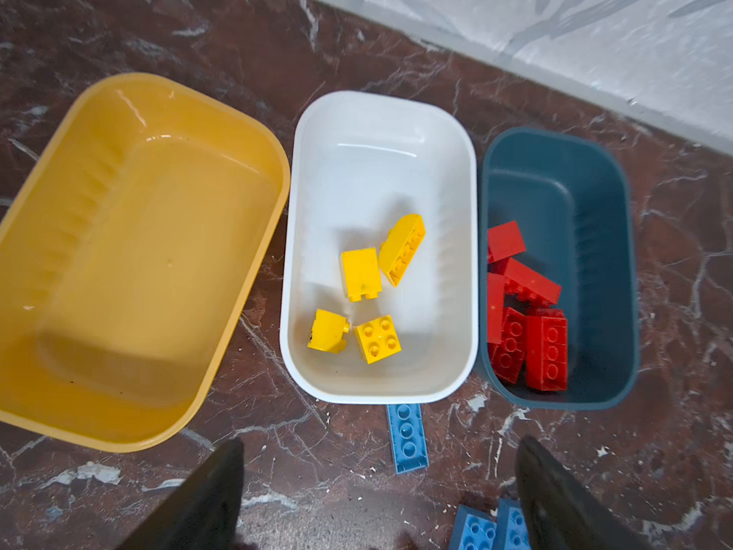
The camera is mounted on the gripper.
> Tell me how far into the scene the yellow tub at (118, 258) sits, measured from the camera.
(A) 11 centimetres (B) 19 centimetres (C) 30 centimetres (D) 49 centimetres
(C) 30 centimetres
> distance from camera to the white tub at (384, 123)?
(A) 4 centimetres (B) 8 centimetres (C) 32 centimetres (D) 16 centimetres
(C) 32 centimetres
> Find the depth of the teal tub at (598, 258).
(A) 71 centimetres (B) 142 centimetres (C) 285 centimetres (D) 36 centimetres
(D) 36 centimetres
> How far from the camera would you say the surface at (3, 501) is?
(A) 16 centimetres (B) 27 centimetres (C) 10 centimetres (D) 6 centimetres
(B) 27 centimetres
> For the surface at (729, 216) and the surface at (48, 79), whose distance to the camera is larger?
(A) the surface at (48, 79) (B) the surface at (729, 216)
(B) the surface at (729, 216)
